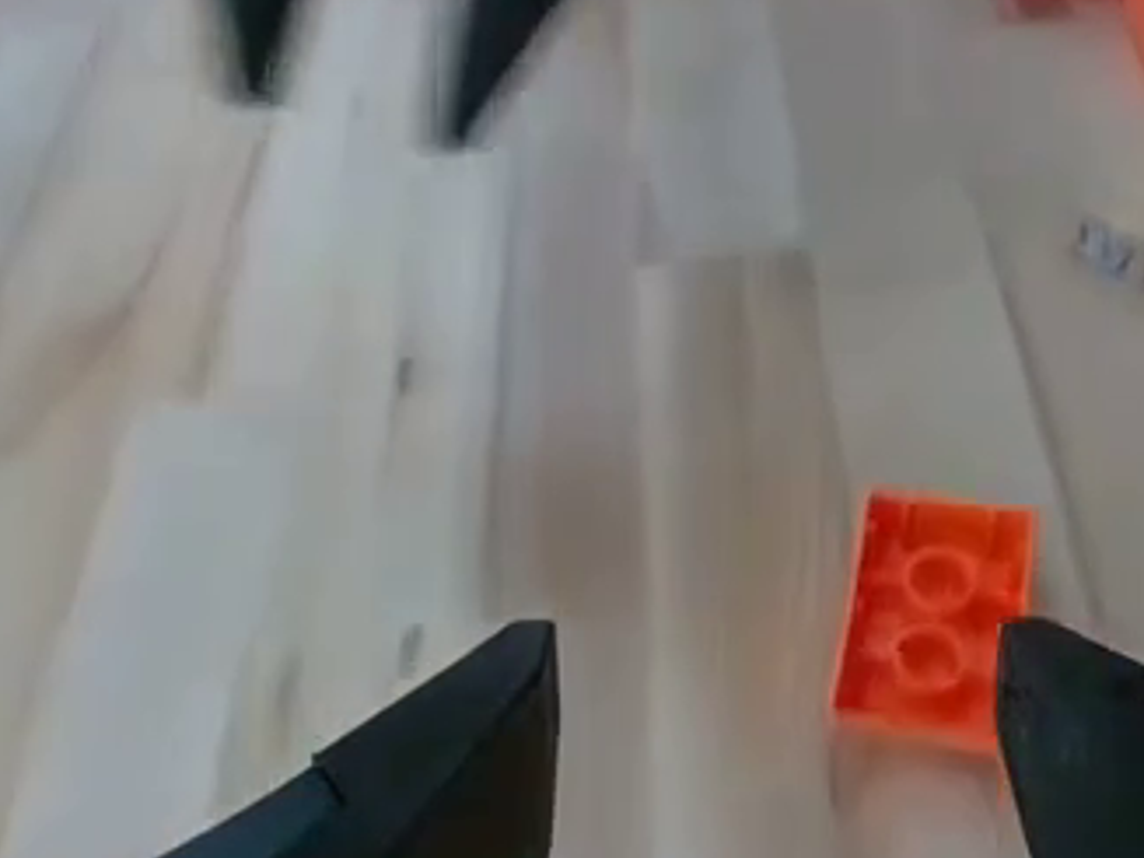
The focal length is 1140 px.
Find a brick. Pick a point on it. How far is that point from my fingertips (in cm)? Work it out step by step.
Where the fingertips would meet: at (776, 677), depth ≈ 11.0 cm
Brick: at (939, 618), depth ≈ 20.7 cm
Forward = object depth - fingertip depth = 20.7 - 11.0 = 9.7 cm
Right of the fingertips ≈ 3.9 cm
Down from the fingertips ≈ 0.6 cm
Distance = sqrt(forward^2 + right^2 + down^2) = sqrt(9.7^2 + 3.9^2 + 0.6^2) = 10.5 cm
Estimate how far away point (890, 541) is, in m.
0.217
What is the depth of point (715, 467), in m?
0.253
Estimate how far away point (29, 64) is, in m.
0.383
